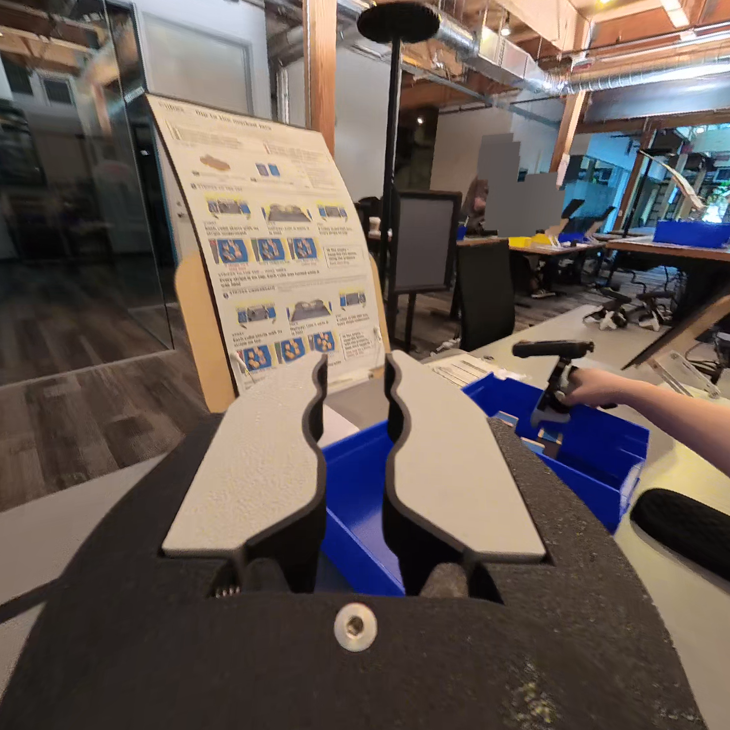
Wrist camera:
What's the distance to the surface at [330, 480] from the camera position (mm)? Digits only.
508
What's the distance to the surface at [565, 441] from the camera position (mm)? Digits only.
682
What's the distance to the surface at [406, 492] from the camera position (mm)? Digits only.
73
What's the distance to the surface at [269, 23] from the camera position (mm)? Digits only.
3757
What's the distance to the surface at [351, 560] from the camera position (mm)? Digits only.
382
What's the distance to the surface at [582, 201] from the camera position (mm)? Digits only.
4304
